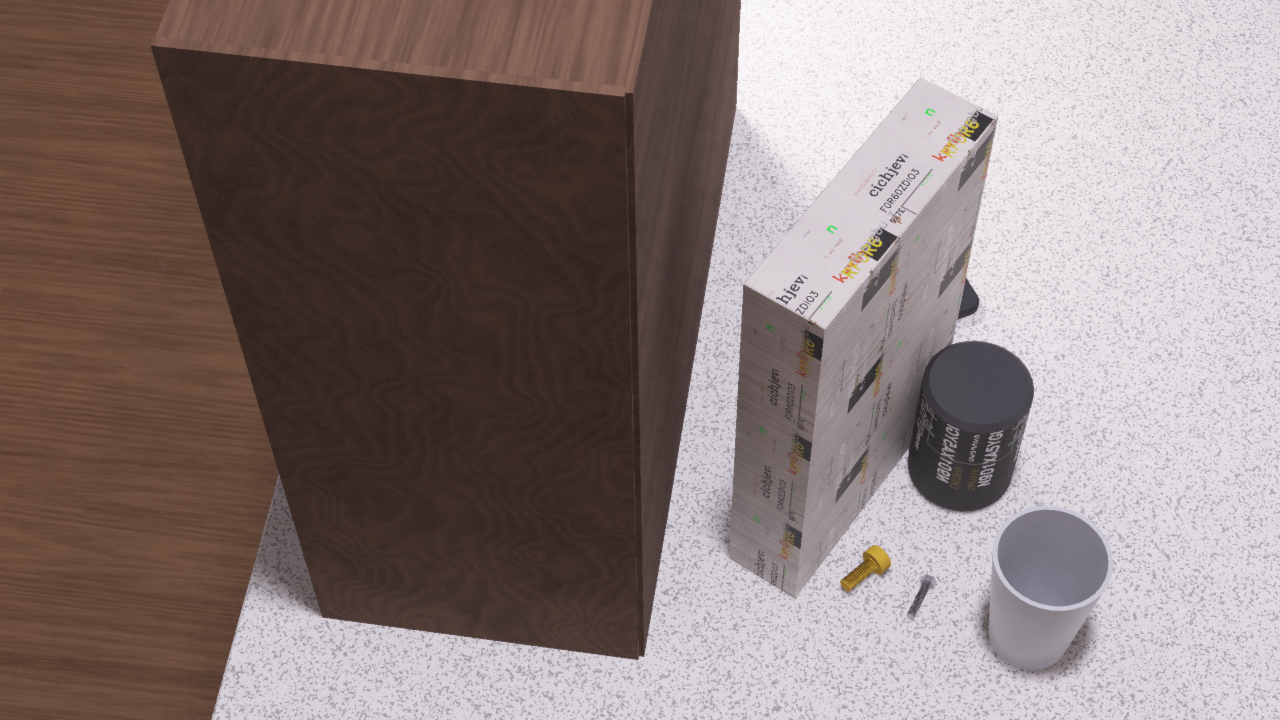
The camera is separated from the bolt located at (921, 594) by 1.4 m.
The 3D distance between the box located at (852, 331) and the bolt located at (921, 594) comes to 0.3 m.
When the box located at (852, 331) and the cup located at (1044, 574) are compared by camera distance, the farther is the cup.
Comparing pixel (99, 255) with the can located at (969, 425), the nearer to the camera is the can located at (969, 425).
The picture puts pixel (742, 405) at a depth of 1.2 m.
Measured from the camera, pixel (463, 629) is 1.4 m away.
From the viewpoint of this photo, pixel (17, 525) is 2.2 m away.
